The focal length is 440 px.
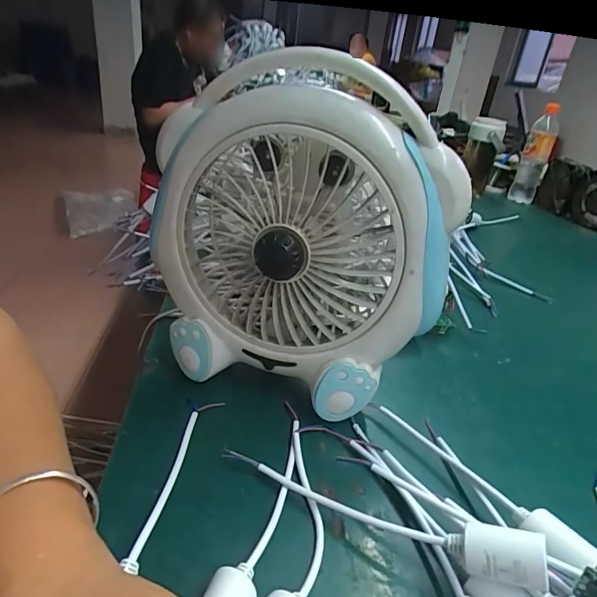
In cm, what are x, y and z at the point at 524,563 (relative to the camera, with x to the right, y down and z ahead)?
(12.2, 14.3, 23.5)

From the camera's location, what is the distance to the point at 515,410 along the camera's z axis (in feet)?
1.403

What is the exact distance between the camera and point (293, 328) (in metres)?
0.381

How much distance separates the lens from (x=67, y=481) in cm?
23.4

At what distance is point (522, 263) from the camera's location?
948 millimetres

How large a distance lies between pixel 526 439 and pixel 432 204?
0.241 metres

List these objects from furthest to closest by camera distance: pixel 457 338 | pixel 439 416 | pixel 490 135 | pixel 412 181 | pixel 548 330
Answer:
pixel 490 135 > pixel 548 330 > pixel 457 338 > pixel 439 416 > pixel 412 181

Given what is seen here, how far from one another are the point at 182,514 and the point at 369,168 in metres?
0.270

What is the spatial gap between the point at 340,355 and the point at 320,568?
0.156 m

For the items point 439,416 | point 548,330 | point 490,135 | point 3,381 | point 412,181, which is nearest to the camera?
point 3,381

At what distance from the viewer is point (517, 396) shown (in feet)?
1.461

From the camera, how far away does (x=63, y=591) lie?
18.7 cm

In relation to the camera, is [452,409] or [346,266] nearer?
[346,266]

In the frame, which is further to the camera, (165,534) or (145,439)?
(145,439)

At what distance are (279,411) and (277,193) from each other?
18.9 cm

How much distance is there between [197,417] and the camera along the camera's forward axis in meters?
0.372

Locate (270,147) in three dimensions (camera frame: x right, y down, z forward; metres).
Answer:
(-0.020, -0.110, 0.318)

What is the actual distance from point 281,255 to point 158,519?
20.0 centimetres

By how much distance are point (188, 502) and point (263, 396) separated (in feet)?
0.388

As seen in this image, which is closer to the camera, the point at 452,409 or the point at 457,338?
the point at 452,409

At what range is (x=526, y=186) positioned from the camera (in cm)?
109.6

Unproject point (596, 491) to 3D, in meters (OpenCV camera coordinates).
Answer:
(0.241, 0.156, 0.354)

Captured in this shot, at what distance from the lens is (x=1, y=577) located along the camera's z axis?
189 mm
